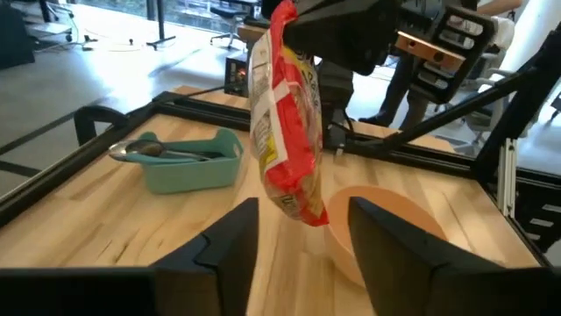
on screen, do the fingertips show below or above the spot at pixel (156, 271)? above
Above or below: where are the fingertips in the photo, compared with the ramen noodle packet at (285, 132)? below
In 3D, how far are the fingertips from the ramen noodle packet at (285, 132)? 45 millimeters
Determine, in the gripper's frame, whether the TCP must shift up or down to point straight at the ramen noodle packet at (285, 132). up
